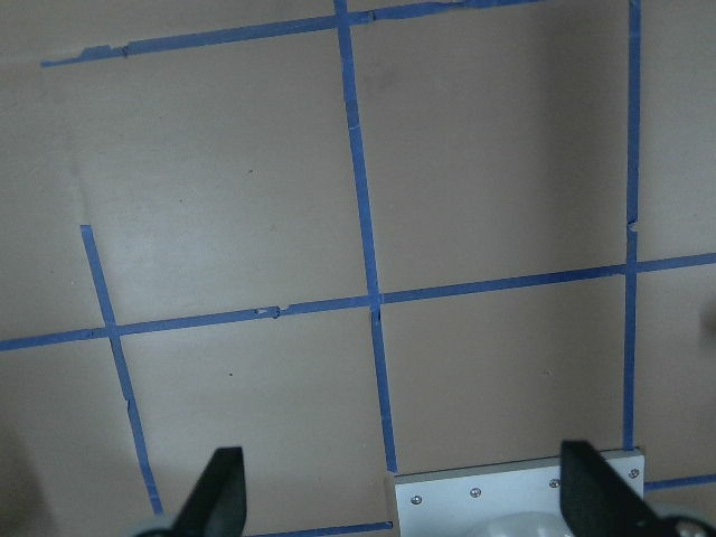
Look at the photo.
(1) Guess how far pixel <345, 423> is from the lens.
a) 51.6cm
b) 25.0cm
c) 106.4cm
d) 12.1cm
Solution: a
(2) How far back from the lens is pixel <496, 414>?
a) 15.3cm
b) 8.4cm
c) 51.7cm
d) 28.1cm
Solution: c
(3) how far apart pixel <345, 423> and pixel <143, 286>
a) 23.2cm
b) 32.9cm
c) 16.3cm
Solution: a
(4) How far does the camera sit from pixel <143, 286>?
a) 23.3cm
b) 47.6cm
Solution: b
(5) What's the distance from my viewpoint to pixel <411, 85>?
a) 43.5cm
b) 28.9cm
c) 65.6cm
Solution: a
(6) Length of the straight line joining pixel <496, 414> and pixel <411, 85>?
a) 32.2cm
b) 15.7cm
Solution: a
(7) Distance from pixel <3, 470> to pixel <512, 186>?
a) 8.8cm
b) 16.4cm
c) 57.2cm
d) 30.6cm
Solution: c
